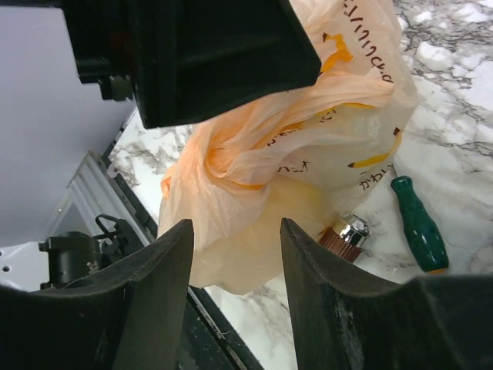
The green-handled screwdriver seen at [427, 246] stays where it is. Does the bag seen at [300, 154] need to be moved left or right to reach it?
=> right
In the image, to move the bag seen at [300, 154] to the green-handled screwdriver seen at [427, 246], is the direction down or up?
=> down
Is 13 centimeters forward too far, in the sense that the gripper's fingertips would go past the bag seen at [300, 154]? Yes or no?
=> yes
